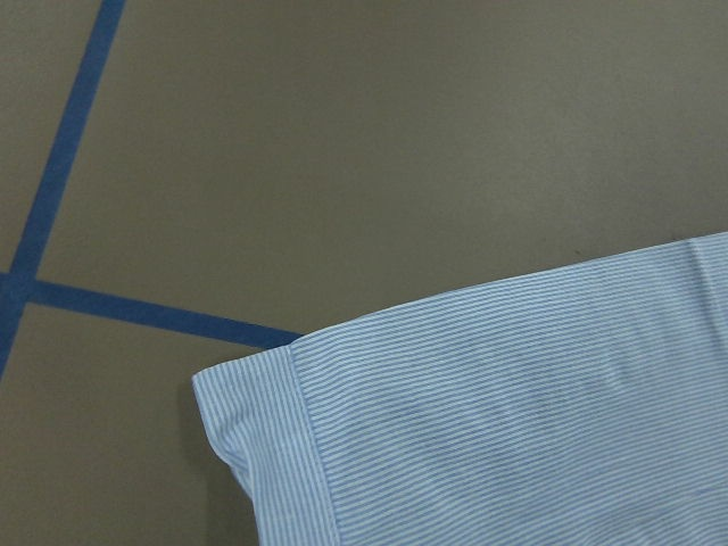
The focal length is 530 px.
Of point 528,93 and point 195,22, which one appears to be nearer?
point 195,22

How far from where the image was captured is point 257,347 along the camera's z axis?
9.26 inches

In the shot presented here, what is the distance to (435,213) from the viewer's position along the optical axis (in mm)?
271

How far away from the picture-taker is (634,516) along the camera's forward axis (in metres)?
0.256

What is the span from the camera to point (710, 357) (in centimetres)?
29.1

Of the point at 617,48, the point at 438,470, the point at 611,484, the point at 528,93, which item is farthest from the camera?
the point at 617,48

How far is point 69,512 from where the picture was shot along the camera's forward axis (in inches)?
7.99

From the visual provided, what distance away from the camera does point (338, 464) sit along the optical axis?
0.735 ft

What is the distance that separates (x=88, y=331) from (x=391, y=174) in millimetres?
157

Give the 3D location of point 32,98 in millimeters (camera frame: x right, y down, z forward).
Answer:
(-147, -79, 234)

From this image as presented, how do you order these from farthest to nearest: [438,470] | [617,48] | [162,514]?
[617,48]
[438,470]
[162,514]

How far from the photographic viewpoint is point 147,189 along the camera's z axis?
23.8cm

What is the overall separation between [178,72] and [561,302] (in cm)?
22.3

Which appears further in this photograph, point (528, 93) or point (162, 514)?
point (528, 93)

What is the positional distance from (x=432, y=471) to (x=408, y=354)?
0.173 feet

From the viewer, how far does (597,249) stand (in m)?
0.293

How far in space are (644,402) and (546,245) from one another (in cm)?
9.6

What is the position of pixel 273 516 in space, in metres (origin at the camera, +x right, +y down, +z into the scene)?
(-0.036, 0.096, 0.210)

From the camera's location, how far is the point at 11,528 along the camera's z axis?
197mm

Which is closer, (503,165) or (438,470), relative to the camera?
(438,470)

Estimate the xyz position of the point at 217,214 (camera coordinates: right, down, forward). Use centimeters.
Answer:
(-6.7, -2.8, 24.3)

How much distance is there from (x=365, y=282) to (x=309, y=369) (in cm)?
5.0

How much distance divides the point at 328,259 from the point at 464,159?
0.311ft
